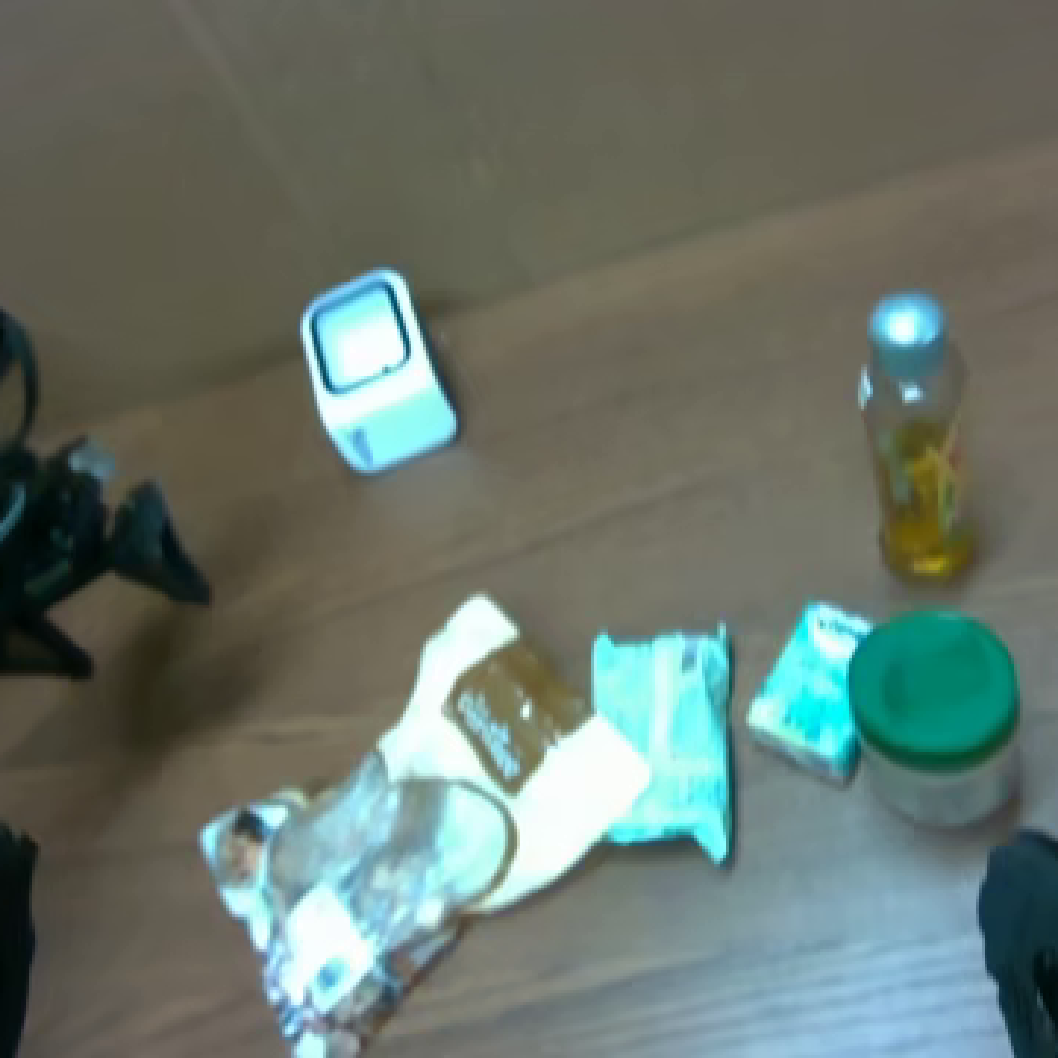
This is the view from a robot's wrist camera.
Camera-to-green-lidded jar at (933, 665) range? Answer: 39.1 cm.
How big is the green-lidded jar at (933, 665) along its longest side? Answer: 9.2 cm.
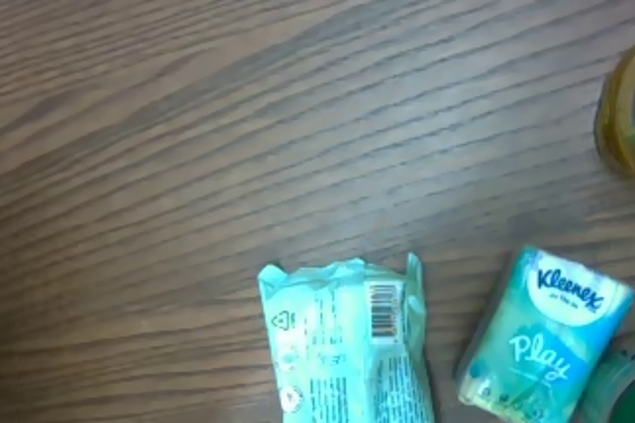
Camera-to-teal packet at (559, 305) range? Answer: 26.8 cm.
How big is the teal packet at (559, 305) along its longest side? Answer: 7.4 cm.
